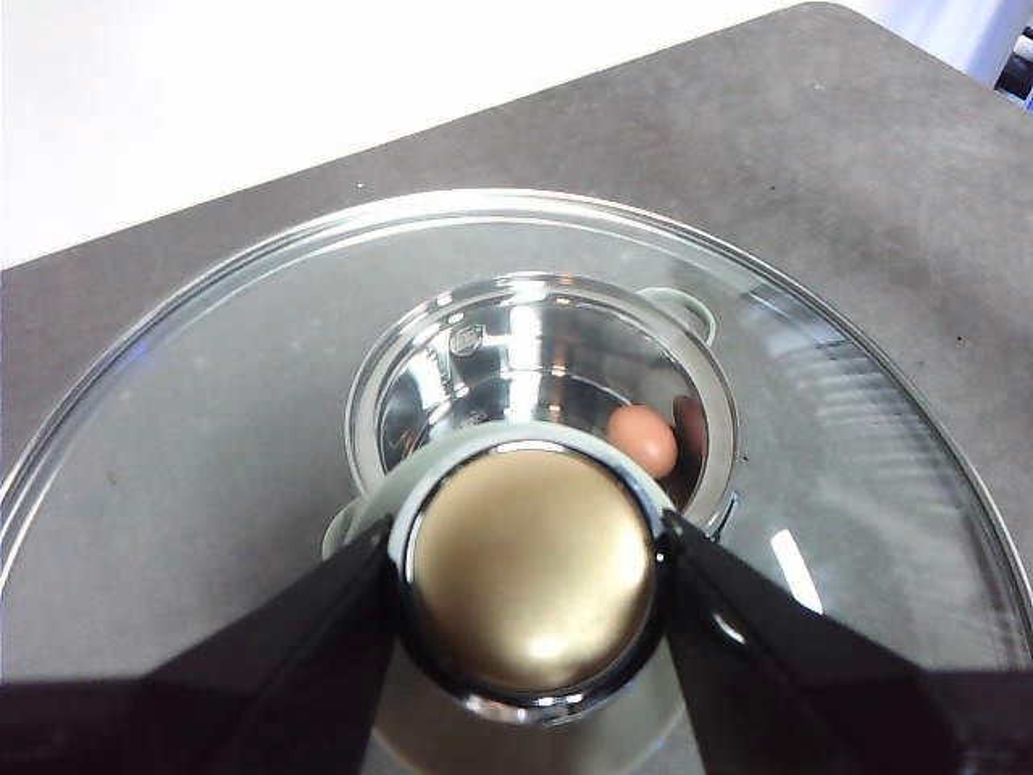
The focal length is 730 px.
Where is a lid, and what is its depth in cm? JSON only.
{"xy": [184, 485], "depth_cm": 56.5}
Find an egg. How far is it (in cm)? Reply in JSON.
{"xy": [636, 428], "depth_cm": 50.3}
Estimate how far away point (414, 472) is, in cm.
12.6
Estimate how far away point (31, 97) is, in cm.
60.8
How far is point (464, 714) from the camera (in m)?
0.114
